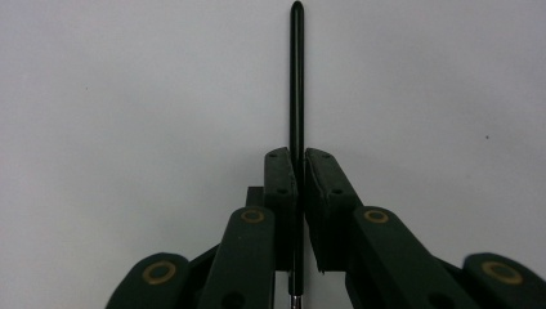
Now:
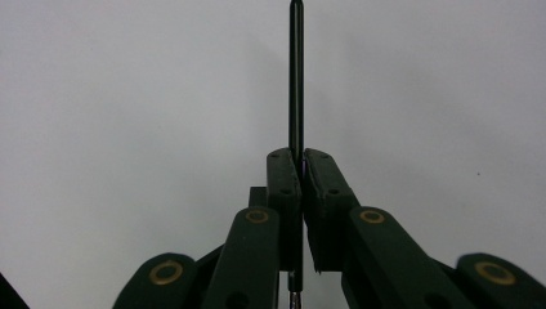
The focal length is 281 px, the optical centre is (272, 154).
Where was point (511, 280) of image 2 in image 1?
on the gripper
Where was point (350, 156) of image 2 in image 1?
[330, 117]
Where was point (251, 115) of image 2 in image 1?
[203, 68]
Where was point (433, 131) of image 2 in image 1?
[433, 83]
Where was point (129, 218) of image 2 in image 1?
[53, 203]
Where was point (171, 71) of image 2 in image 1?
[97, 13]
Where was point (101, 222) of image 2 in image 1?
[17, 210]
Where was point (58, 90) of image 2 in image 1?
out of view
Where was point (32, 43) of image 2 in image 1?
out of view
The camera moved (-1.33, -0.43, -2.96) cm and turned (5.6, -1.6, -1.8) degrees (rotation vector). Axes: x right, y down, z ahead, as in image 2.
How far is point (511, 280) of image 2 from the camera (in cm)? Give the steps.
In image 1: it moves with the camera, so can't triangulate
Depth ≈ 5.2 cm
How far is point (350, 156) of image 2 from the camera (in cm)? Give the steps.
In image 1: (330, 117)
Lens distortion: small
Corrected for the turn = (330, 117) rotated by (-5.6, 1.6, 1.8) degrees = (338, 146)
Parallax in x = 338 - 350 = -12 px
Pixels from centre = 338 - 272 = 66 px
Depth = (focal length × move right - pixels from centre × move ahead) / parallax = (281 × (-1.33) - 66 × (-2.96)) / (-12) = (-373.73 - (-195.36)) / (-12) = -178.37 / (-12) = 14.9 cm
